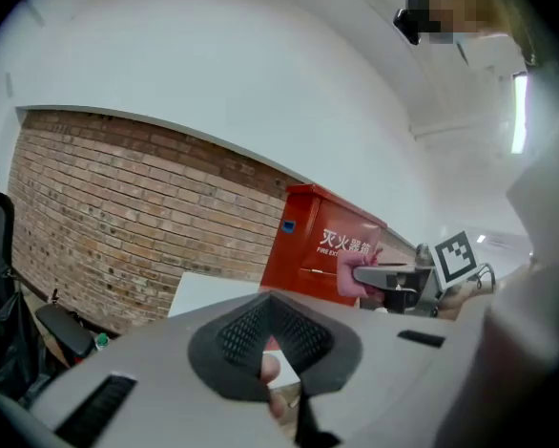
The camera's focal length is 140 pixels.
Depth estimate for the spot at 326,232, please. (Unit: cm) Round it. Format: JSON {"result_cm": 39}
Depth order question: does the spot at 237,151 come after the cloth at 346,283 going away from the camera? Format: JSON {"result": true}
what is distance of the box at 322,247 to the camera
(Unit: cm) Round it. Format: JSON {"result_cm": 39}
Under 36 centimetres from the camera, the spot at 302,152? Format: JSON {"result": false}
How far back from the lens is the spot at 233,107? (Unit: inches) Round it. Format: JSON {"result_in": 22}
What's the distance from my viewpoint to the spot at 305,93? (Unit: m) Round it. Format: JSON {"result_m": 0.69}
